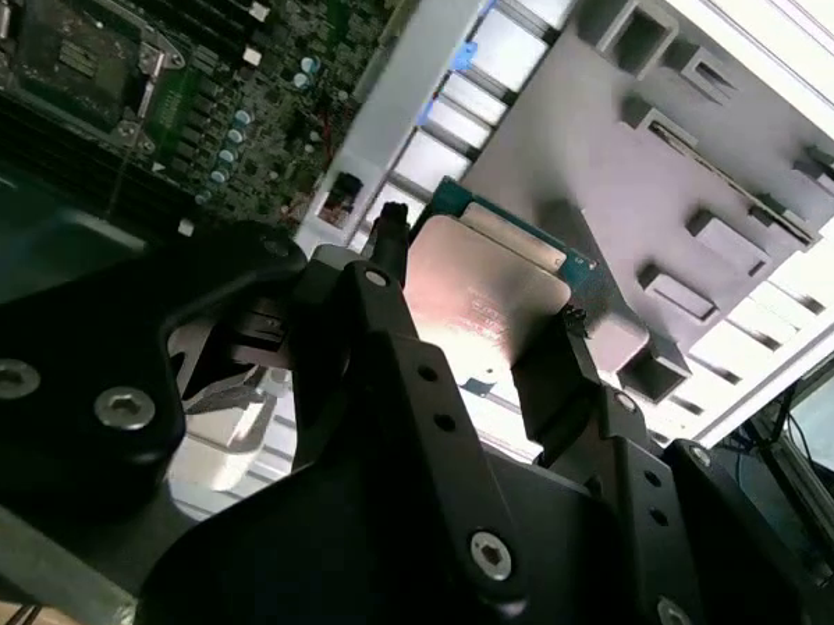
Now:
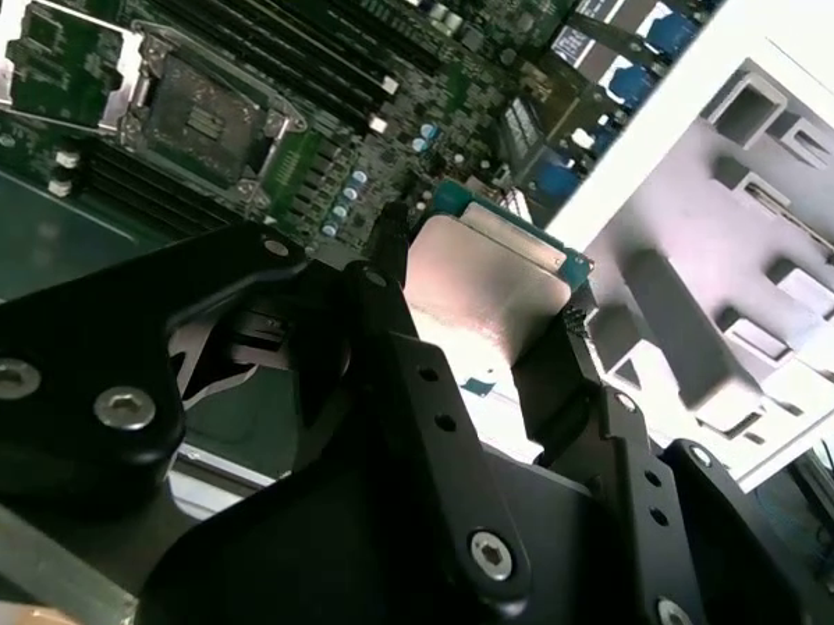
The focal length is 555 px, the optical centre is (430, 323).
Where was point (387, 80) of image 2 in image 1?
[255, 5]
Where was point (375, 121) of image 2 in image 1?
[248, 52]
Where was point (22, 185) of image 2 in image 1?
out of view
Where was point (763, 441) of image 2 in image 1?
[701, 411]
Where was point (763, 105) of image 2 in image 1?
[655, 31]
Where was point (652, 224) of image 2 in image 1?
[562, 173]
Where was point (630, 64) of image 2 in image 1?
out of view
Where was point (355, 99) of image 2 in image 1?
[232, 32]
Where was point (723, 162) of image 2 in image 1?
[630, 102]
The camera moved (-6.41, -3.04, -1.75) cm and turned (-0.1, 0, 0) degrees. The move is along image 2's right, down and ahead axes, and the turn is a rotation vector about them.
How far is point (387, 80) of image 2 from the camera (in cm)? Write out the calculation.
In image 1: (255, 5)
Lens distortion: small
Without the rotation = (255, 5) rotated by (0.1, 0, 0) degrees = (255, 4)
Shift in x = 255 - 387 = -132 px
Pixels from centre = 255 - 430 = -175 px
Depth = (focal length * move right - pixels from centre * move ahead) / shift = (555 * (-6.41) - (-175) * (-1.75)) / (-132) = (-3557.55 - 306.25) / (-132) = -3863.8 / (-132) = 29.3 cm
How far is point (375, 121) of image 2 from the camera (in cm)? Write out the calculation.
In image 1: (248, 52)
Lens distortion: small
Without the rotation = (248, 52) rotated by (0.1, 0, 0) degrees = (248, 51)
Shift in x = 248 - 375 = -127 px
Pixels from centre = 248 - 430 = -182 px
Depth = (focal length * move right - pixels from centre * move ahead) / shift = (555 * (-6.41) - (-182) * (-1.75)) / (-127) = (-3557.55 - 318.5) / (-127) = -3876.05 / (-127) = 30.5 cm
